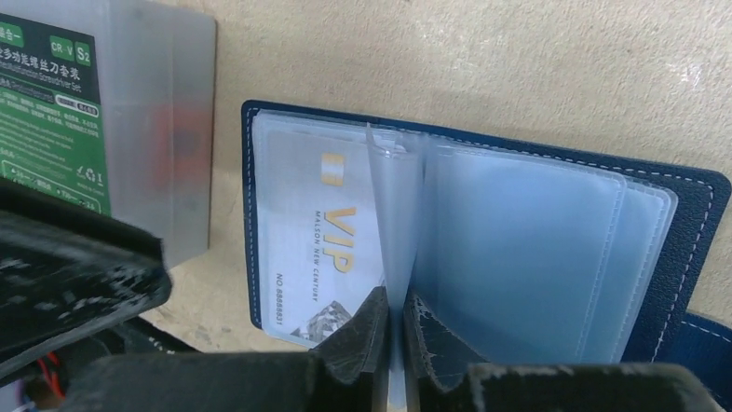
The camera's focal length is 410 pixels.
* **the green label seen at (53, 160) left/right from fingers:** Left by 132 mm
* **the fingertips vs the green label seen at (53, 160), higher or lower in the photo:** Lower
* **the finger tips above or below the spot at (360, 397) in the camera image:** Above
